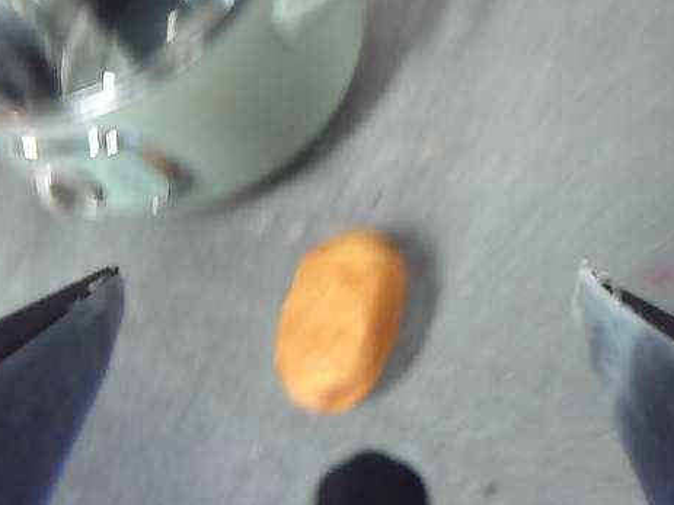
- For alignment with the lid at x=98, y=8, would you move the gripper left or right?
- left
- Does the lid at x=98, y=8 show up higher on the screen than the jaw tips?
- yes
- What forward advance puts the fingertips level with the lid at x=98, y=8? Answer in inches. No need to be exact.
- 14in
